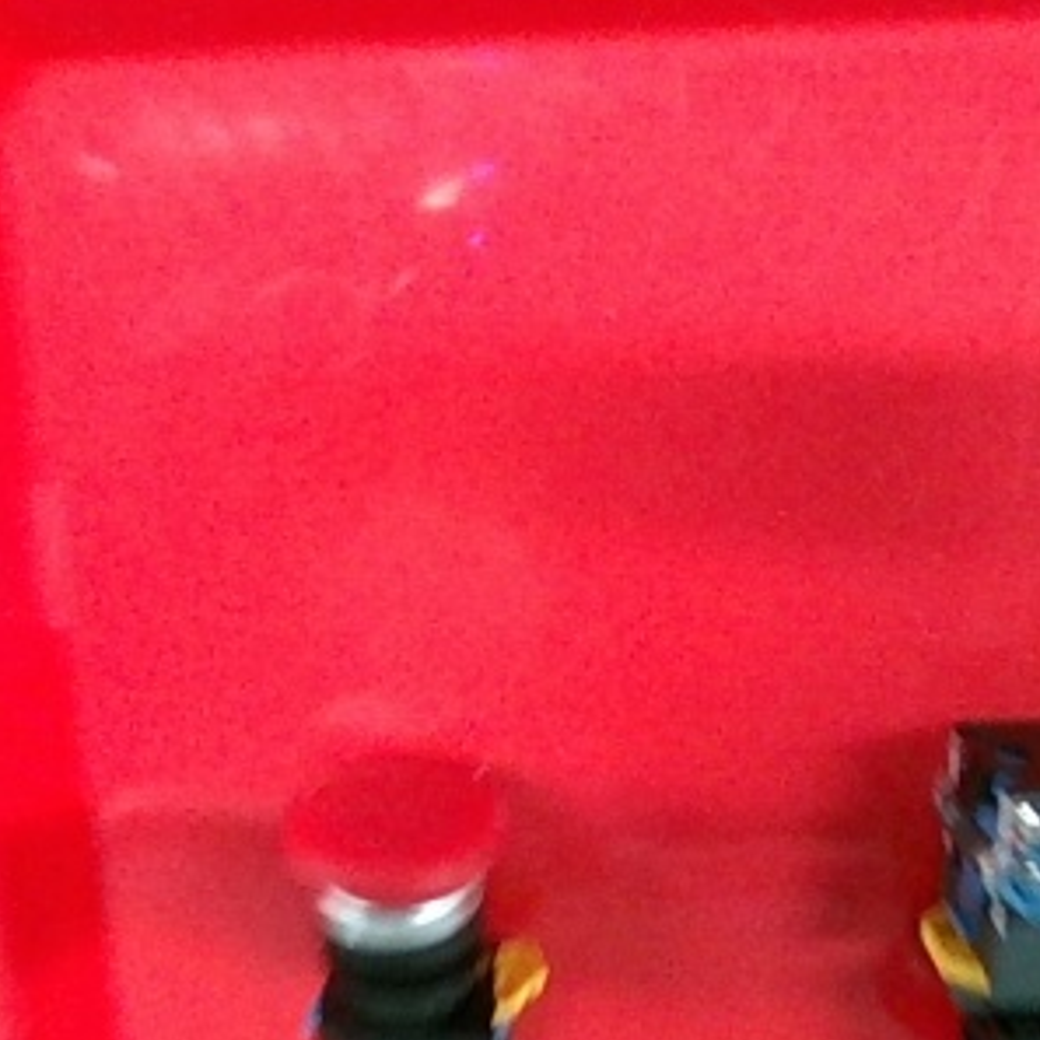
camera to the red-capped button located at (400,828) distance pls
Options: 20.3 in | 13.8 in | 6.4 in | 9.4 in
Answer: 9.4 in
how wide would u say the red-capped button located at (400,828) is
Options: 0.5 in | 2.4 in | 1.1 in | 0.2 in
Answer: 1.1 in
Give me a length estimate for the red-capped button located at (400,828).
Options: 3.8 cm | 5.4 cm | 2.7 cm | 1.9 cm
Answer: 3.8 cm
